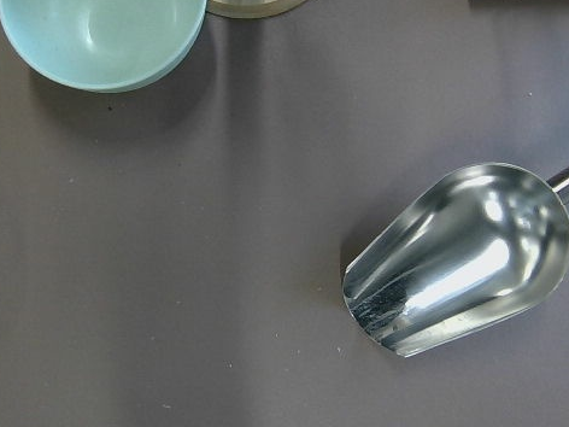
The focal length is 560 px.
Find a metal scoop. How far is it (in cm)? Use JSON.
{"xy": [464, 259], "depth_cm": 35.7}
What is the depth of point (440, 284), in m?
0.359
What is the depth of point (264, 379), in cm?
38.0
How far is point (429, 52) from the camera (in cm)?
39.7
